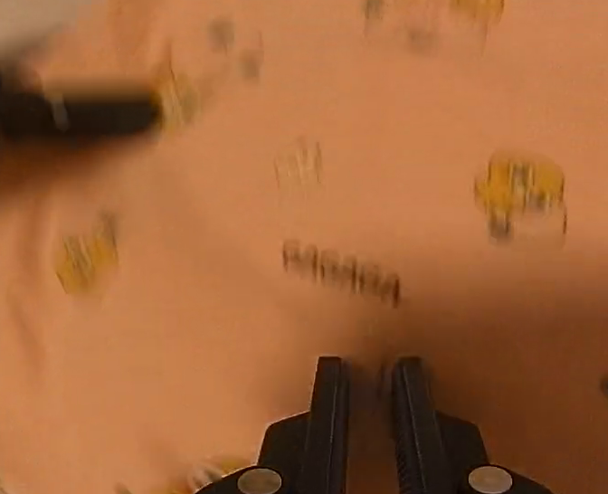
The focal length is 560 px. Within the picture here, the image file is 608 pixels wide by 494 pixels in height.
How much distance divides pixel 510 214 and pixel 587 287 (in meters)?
0.02

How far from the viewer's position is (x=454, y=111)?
0.438 ft

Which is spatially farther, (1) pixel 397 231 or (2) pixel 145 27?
(2) pixel 145 27

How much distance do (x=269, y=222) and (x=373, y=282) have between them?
1.18 inches

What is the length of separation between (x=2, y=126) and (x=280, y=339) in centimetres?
12.7

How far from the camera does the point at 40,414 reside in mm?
126

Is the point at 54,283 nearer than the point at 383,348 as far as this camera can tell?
No

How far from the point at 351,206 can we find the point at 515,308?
44 mm

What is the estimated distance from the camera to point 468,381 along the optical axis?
10.5 cm

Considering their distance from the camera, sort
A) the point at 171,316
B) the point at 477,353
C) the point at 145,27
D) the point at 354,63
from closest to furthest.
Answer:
the point at 477,353, the point at 171,316, the point at 354,63, the point at 145,27

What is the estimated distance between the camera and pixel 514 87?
0.13 metres

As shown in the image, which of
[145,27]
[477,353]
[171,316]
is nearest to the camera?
[477,353]

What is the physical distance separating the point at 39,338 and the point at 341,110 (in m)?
0.10

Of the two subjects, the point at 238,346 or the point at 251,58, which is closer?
the point at 238,346

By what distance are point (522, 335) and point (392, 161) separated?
0.05 meters

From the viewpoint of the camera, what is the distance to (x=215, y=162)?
0.14m

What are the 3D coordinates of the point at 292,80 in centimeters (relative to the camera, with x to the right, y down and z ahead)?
(-0.4, -4.7, 15.2)

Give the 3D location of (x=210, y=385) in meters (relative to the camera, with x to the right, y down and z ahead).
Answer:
(-0.021, 0.030, 0.118)

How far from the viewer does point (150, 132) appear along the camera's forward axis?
0.517ft

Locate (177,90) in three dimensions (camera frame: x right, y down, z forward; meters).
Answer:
(-0.040, -0.048, 0.164)

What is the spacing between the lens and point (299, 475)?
7.8cm

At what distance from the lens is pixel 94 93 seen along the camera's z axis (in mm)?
175

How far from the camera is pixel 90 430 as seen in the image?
0.12 meters
